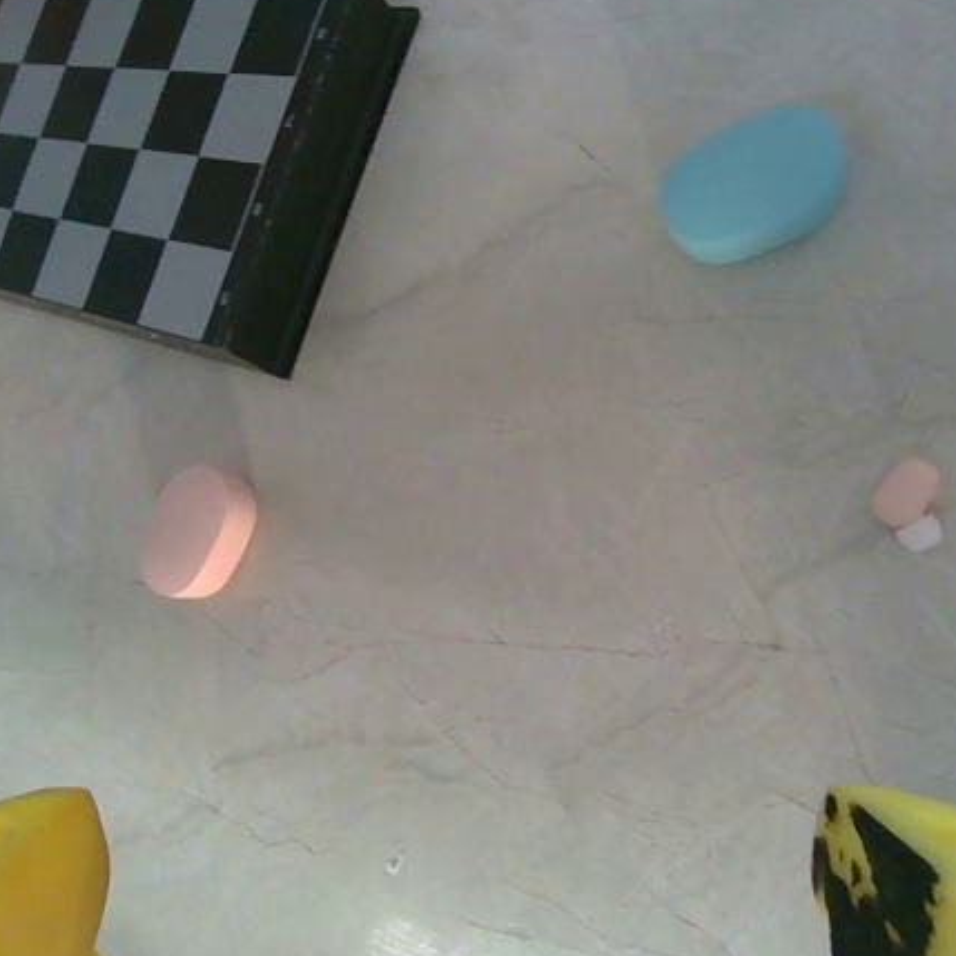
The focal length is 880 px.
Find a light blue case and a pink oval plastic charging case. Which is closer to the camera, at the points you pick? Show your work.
Light blue case: pixel (758, 183), depth ≈ 28.5 cm
Pink oval plastic charging case: pixel (203, 522), depth ≈ 36.9 cm
Comparison: 28.5 < 36.9
Closer: light blue case
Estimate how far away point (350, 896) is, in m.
0.332
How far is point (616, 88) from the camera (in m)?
0.343
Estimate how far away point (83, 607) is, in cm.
42.7
